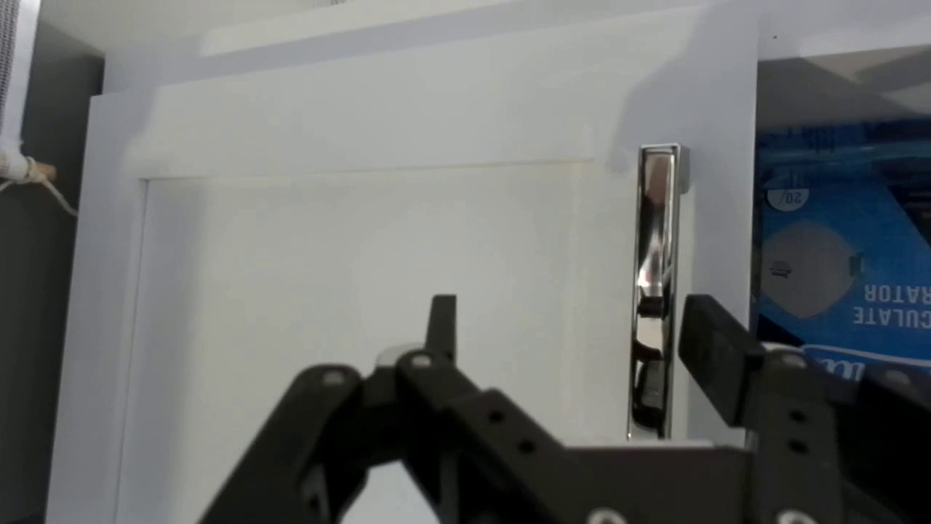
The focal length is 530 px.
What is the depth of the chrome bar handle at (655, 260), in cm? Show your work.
Physical span ≈ 9.6 cm
Edge pixels: (648, 431), (660, 144)
Span in pixels = sqrt((660 - 648)^2 + (431 - 144)^2) = 287 px
Depth = focal length * physical span / span in pixels = 530 * 9.6 / 287 = 17.7 cm
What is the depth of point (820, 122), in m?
0.275
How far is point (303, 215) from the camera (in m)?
0.277
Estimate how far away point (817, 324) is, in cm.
31.3
